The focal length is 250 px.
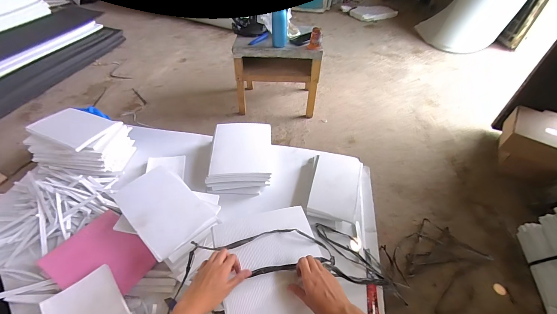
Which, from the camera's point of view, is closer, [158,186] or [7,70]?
[158,186]

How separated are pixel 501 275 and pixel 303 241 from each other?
74.3cm

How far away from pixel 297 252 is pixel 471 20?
252.2 centimetres

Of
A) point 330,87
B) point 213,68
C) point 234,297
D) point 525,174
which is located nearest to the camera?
point 234,297

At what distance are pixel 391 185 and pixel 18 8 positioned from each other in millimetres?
2496

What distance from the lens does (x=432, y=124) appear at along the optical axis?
4.475ft

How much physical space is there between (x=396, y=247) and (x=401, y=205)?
0.20 metres

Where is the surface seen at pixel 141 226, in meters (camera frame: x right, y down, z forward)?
(-0.372, 0.188, 0.669)

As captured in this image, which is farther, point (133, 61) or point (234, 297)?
point (133, 61)

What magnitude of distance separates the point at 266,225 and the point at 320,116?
886mm

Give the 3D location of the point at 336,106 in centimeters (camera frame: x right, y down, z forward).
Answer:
(34.3, -29.5, 144.0)

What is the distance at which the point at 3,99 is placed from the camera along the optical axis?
1.36m

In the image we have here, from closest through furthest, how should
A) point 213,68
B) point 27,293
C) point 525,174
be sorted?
point 27,293, point 525,174, point 213,68

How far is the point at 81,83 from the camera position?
1.59 m

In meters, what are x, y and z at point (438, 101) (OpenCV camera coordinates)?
(1.001, -0.351, 1.542)

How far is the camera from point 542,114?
1157 millimetres

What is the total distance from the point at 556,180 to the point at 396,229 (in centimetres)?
59.2

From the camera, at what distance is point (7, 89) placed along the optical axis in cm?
137.4

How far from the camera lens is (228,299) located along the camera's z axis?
47.1 centimetres

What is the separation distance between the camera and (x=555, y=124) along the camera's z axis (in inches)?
43.38

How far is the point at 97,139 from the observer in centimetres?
90.2

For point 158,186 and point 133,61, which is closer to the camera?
point 158,186

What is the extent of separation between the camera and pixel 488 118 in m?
1.32
